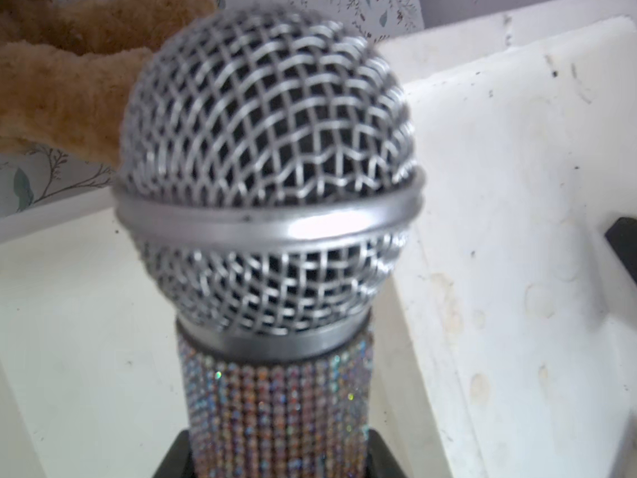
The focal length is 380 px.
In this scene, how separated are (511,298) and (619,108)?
4.56 inches

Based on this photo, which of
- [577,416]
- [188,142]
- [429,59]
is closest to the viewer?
[188,142]

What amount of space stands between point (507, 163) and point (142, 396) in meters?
0.194

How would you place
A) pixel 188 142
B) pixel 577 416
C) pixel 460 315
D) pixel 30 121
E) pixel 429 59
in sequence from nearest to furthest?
pixel 188 142, pixel 429 59, pixel 460 315, pixel 30 121, pixel 577 416

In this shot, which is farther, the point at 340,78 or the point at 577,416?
the point at 577,416

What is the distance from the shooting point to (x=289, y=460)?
0.207 feet

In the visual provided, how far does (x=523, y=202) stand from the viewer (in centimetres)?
19.0

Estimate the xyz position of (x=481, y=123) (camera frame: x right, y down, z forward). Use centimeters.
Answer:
(7.1, -4.8, 17.3)

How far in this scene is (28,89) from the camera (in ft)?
0.601

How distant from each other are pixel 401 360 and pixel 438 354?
0.042 ft

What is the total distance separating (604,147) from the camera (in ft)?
0.713

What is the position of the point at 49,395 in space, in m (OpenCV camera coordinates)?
(-0.106, 0.058, 0.141)

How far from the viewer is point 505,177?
0.182m

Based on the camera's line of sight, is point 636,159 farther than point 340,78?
Yes

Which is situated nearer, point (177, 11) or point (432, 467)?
point (432, 467)

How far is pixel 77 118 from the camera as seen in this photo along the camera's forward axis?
0.625 ft

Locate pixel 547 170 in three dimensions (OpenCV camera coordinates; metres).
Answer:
(0.117, -0.034, 0.206)

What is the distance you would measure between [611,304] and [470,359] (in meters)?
0.145

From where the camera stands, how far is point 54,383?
0.142 meters

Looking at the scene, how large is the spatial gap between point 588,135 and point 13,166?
367mm

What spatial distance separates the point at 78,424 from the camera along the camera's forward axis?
0.146m

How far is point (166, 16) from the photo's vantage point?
236mm
